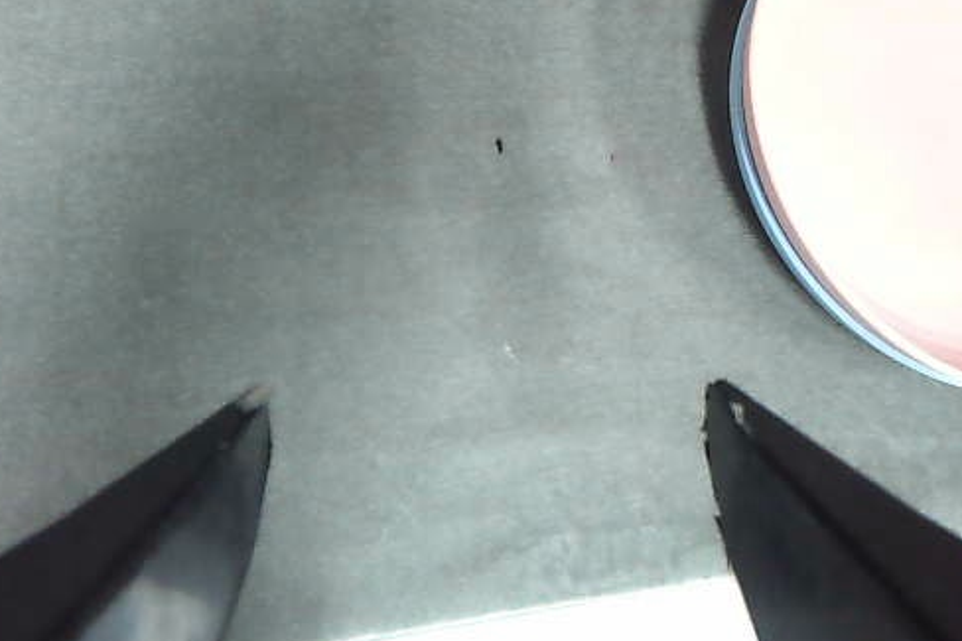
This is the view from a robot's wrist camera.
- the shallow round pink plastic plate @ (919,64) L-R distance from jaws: Right: 7.0 in.
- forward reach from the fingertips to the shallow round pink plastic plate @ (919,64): 10.4 in.
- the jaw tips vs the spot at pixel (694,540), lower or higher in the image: Higher.
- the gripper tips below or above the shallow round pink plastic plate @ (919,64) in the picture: Below.
